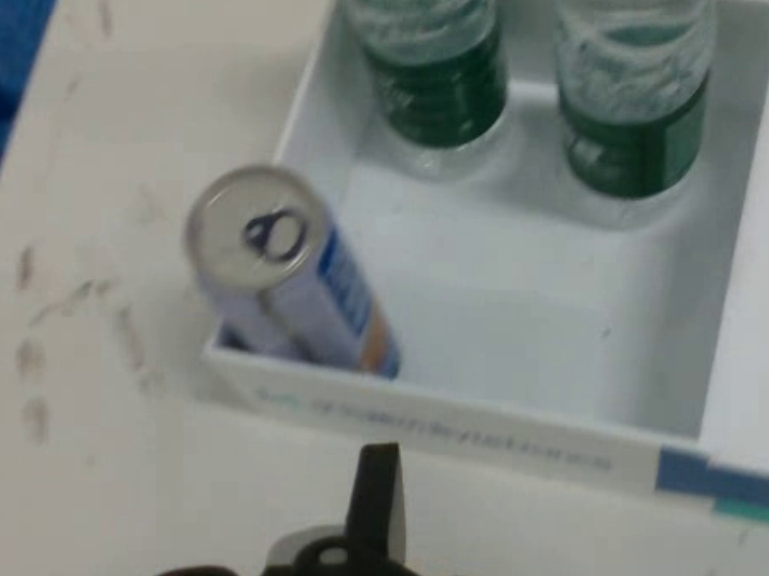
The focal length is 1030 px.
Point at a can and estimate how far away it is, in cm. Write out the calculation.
Position in the image: (286, 287)
Edge pixels: (221, 321), (350, 255)
Size in the image = sqrt((350 - 221)^2 + (321 - 255)^2) = 145 px
Real size: about 5.3 cm
Distance from the camera = focal length * real size / size in the image = 1030 * 5.3 / 145 = 37.6 cm
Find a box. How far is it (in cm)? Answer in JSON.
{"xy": [691, 364], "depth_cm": 45.5}
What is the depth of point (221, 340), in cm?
40.5
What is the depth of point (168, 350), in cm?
49.8
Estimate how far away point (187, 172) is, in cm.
53.5
